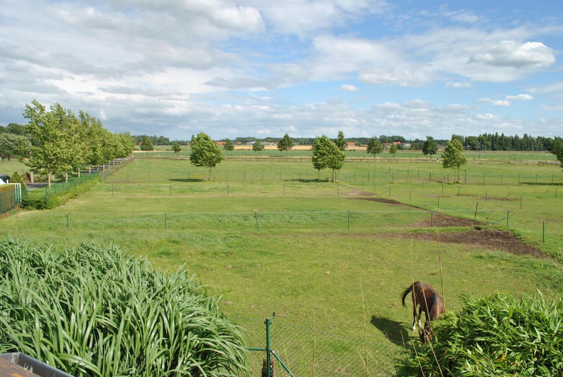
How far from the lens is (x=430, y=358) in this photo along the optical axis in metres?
4.13

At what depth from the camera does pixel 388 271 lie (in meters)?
14.7

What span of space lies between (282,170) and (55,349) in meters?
67.2

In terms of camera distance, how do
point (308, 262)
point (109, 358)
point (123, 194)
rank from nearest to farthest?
point (109, 358), point (308, 262), point (123, 194)

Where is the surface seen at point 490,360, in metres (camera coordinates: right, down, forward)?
(1.94, 1.60, 3.55)

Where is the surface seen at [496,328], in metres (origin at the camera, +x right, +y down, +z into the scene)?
(2.13, 1.38, 3.79)

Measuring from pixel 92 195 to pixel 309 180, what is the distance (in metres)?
28.0

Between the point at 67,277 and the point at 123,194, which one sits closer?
the point at 67,277

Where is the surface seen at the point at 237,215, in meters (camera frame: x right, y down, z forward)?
(-2.88, 1.81, 25.17)

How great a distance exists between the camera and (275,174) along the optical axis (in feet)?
209

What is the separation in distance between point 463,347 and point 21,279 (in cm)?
625

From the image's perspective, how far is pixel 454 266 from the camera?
1536 centimetres

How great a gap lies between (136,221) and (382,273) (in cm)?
1525

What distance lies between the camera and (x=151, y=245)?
58.7 feet

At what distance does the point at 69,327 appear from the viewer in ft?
15.3

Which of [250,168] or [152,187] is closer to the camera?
[152,187]

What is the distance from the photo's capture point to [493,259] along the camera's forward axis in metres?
16.2

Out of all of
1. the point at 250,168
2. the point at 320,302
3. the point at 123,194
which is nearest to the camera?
the point at 320,302

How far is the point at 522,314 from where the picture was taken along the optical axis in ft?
12.7

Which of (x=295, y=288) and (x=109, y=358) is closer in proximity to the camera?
(x=109, y=358)

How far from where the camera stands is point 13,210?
26.7 meters

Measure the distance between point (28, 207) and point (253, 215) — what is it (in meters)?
16.6

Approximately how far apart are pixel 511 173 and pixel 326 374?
224 ft
